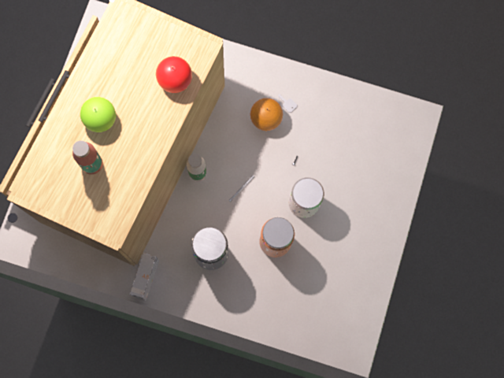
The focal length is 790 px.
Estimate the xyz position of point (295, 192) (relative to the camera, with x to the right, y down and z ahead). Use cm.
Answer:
(9.7, 0.8, 176.7)

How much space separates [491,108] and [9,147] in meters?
1.707

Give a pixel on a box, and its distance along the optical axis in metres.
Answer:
[144, 276], 1.760 metres

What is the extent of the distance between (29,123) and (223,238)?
532 millimetres

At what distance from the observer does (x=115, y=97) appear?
1.636m

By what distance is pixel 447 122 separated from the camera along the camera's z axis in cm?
281.9

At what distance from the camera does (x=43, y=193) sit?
159.0cm

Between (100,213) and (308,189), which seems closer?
(100,213)

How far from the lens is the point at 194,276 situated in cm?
183.2

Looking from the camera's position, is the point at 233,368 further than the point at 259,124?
Yes

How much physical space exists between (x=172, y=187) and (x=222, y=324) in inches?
13.13

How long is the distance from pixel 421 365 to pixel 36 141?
1.582 m

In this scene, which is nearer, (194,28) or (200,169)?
(194,28)

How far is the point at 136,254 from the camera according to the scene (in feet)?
5.817

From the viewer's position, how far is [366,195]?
1881 millimetres

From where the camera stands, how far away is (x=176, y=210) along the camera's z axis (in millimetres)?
1864

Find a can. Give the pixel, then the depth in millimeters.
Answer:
(305, 197), 1765 millimeters

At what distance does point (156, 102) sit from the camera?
163.5cm

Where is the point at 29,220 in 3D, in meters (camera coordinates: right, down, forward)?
(-0.519, 0.073, 1.852)
